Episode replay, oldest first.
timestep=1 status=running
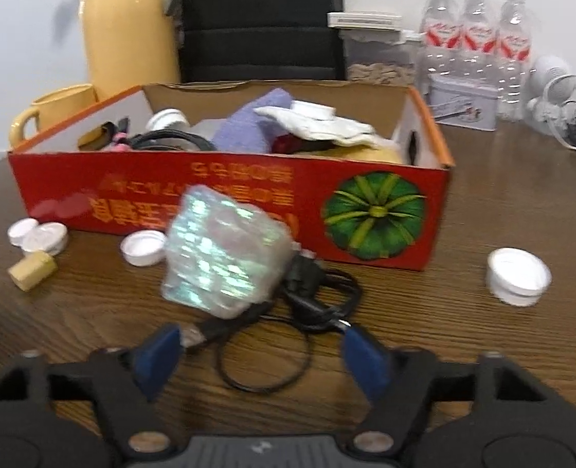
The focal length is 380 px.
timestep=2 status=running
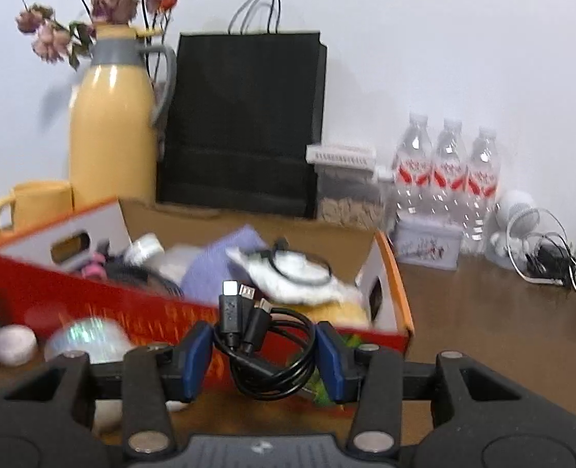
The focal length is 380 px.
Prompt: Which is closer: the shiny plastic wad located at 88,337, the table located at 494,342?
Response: The closer one is the shiny plastic wad.

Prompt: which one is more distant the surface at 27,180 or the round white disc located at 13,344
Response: The farther one is the surface at 27,180.

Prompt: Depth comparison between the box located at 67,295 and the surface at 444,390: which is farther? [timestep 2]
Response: The box located at 67,295 is more distant.

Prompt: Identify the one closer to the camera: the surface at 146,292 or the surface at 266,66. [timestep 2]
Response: The surface at 146,292.

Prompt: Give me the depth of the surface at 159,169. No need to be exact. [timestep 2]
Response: The depth is 63 cm.

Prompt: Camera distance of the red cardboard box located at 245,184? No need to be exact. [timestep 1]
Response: It's about 22 cm away.

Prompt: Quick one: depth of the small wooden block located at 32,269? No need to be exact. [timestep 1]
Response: That's 22 cm.

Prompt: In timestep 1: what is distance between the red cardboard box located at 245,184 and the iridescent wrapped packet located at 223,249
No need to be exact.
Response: That's roughly 6 cm.

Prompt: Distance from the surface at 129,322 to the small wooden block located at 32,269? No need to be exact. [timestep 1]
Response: That's roughly 9 cm.

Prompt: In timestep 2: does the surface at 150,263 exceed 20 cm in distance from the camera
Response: Yes.

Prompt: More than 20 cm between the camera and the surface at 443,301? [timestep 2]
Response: Yes.

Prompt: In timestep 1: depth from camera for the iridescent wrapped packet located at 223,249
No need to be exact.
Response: It's roughly 18 cm from the lens.

